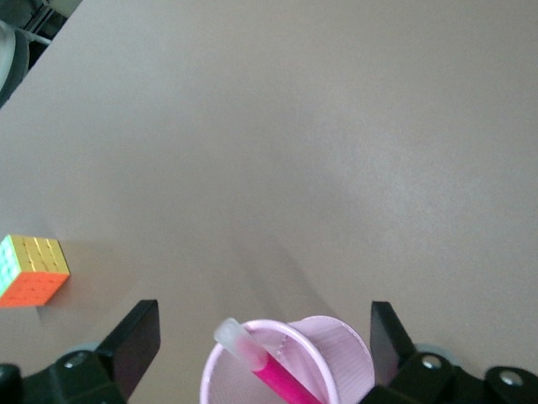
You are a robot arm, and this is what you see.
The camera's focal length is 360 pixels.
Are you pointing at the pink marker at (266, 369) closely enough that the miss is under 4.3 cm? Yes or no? no
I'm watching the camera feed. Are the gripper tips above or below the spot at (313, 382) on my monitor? above
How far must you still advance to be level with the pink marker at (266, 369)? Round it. 5 cm
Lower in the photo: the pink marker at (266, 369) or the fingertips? the pink marker at (266, 369)
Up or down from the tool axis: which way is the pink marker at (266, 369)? down
